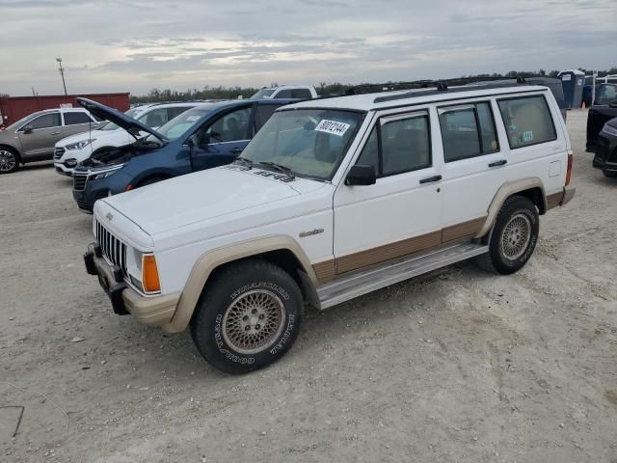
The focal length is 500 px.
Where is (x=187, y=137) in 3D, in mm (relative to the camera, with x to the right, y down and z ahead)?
(-1710, -1329, 7039)

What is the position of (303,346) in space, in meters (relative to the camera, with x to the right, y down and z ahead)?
(-0.04, 0.94, 4.07)

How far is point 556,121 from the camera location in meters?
5.25

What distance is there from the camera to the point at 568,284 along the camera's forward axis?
5.01 meters

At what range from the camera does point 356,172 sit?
367cm

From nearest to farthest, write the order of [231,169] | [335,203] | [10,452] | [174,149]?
[10,452]
[335,203]
[231,169]
[174,149]

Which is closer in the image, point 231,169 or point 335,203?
point 335,203

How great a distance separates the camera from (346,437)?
3.01 m

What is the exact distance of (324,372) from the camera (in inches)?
145

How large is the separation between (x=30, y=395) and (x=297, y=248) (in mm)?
2188

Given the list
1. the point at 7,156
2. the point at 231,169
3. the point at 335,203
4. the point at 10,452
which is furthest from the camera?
the point at 7,156

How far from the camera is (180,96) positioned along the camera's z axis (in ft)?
143

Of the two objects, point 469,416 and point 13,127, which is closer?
point 469,416

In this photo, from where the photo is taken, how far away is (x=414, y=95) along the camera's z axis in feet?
14.4

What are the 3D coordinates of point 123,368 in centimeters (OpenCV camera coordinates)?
(-144, 107, 389)

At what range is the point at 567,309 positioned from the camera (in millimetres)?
4496

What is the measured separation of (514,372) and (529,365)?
0.18 meters

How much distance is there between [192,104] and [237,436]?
10.2m

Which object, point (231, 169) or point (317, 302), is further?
point (231, 169)

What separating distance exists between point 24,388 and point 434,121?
3893mm

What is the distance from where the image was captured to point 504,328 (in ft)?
13.8

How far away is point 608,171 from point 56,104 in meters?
21.2

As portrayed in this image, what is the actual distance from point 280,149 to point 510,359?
2561 millimetres
